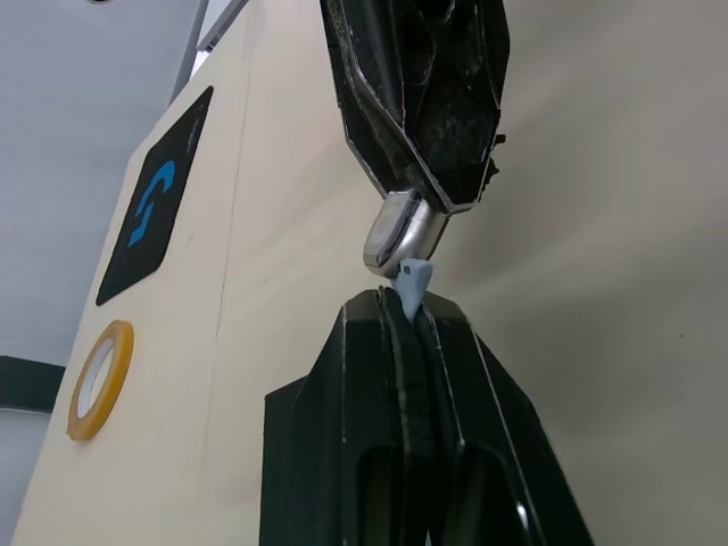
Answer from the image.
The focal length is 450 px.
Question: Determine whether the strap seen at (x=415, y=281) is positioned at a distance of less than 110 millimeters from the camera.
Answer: Yes

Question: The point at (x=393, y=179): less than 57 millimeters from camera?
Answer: No

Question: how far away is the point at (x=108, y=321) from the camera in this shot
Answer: 508 millimeters

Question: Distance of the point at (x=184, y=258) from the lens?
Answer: 403 millimeters

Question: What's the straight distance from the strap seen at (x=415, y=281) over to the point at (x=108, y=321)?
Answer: 526 millimeters

